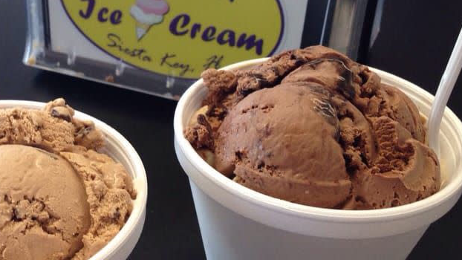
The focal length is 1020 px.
**What's the camera depth reading for the foam cup of chocolate ice cream @ (312, 184) in mm? No need to be exact.**
304 millimeters

**i need the depth for the yellow oval logo @ (169, 1)
Give it in mm. No need to be exact.**
412 millimeters

**depth of the chocolate ice cream scoop @ (316, 133)
Give it in mm. No need to be exact.**
308 millimeters

**Measure how far the chocolate ice cream scoop @ (316, 133) and the foam cup of chocolate ice cream @ (312, 184) are from each other. Give it in mm. No need to be exact.**
16 millimeters

